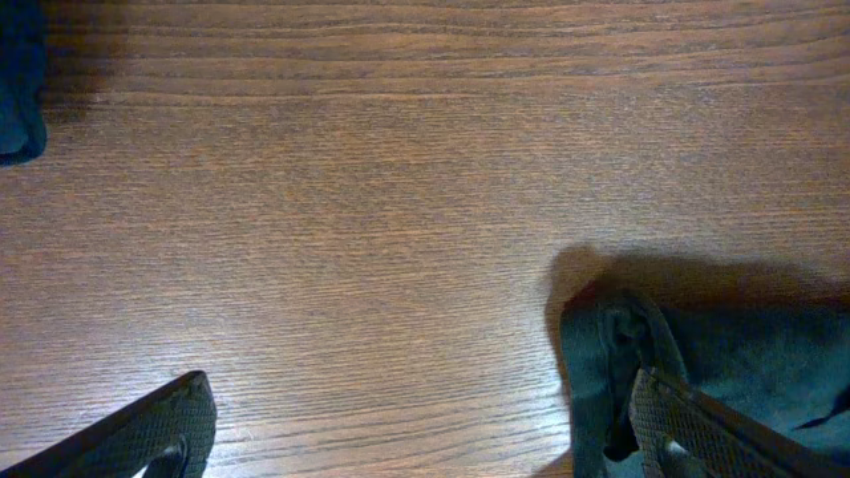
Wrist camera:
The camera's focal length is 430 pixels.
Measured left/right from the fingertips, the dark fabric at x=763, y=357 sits 14.9 cm to the right.
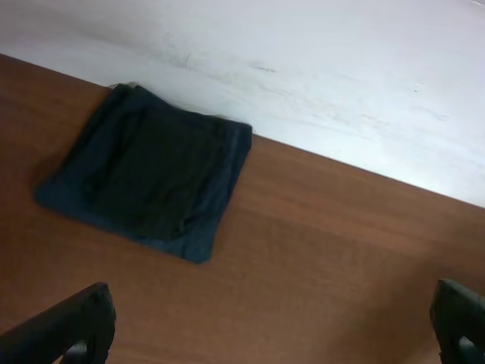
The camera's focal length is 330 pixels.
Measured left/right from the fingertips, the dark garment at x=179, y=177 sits 14.9 cm to the left.
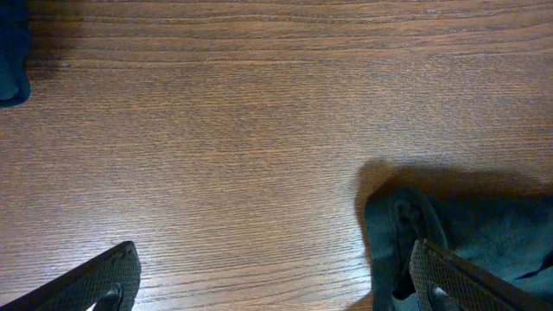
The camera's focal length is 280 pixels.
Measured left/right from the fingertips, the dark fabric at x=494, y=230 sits 14.9 cm to the right.
